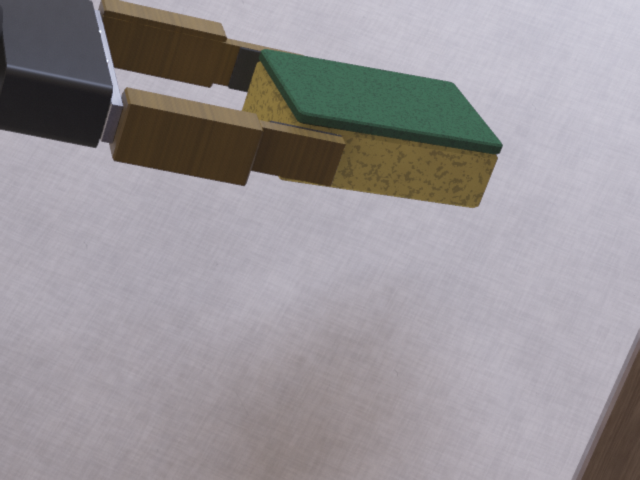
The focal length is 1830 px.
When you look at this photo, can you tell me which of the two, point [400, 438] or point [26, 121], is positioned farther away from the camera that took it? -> Point [400, 438].
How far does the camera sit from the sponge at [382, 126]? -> ~34.3 inches.
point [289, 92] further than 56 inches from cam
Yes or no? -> No.
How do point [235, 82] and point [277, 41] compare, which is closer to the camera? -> Point [235, 82].
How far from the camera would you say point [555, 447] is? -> ~36.7 inches.
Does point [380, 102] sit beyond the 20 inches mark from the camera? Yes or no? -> Yes.
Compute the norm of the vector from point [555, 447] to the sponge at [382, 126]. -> ~7.6 inches.
